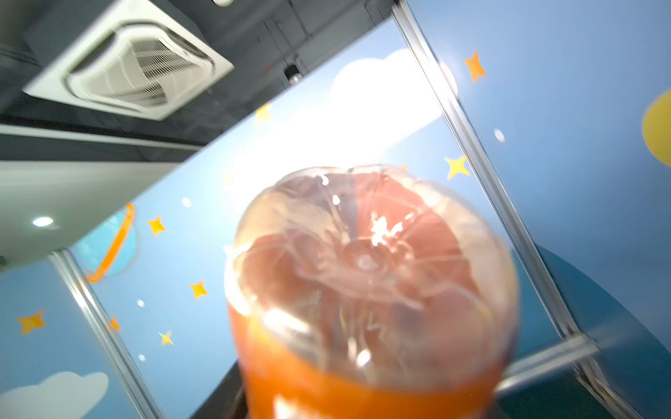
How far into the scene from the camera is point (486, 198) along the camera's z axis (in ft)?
1.86

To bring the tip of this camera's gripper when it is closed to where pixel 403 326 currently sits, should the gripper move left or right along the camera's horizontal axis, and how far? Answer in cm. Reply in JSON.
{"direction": "right", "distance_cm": 3.7}

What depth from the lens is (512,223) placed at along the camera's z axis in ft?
1.79

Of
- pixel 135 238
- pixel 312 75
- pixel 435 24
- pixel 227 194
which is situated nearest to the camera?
pixel 435 24

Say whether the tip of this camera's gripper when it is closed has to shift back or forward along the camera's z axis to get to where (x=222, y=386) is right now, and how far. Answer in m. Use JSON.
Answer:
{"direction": "back", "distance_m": 0.033}

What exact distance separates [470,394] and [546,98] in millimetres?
402

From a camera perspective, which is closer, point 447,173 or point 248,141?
point 447,173

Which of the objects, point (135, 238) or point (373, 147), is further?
point (135, 238)

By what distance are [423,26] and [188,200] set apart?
74.0 centimetres

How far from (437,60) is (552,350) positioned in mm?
702

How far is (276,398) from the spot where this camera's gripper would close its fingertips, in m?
0.03

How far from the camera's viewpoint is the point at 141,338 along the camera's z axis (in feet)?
2.41

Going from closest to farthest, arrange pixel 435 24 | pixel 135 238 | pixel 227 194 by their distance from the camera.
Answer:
pixel 435 24, pixel 227 194, pixel 135 238

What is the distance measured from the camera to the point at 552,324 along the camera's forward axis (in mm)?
570

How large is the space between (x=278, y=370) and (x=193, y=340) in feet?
2.76

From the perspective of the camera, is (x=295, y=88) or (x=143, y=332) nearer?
(x=295, y=88)

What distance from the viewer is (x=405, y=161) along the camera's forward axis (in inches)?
23.06

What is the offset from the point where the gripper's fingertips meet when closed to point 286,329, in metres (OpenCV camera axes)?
(-0.021, 0.005, 0.007)

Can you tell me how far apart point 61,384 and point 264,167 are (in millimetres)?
770

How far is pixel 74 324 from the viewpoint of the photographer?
0.70 meters

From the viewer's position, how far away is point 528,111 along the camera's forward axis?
38.8 centimetres

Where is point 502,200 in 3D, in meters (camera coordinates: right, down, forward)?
(0.382, 0.018, 0.545)

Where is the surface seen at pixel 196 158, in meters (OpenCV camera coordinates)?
(-0.392, -0.088, 0.658)

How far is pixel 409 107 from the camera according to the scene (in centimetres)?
57.2

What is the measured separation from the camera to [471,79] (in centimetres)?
49.1

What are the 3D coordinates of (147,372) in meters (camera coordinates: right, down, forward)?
(-0.599, 0.535, 0.744)

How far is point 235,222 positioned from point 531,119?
69.2cm
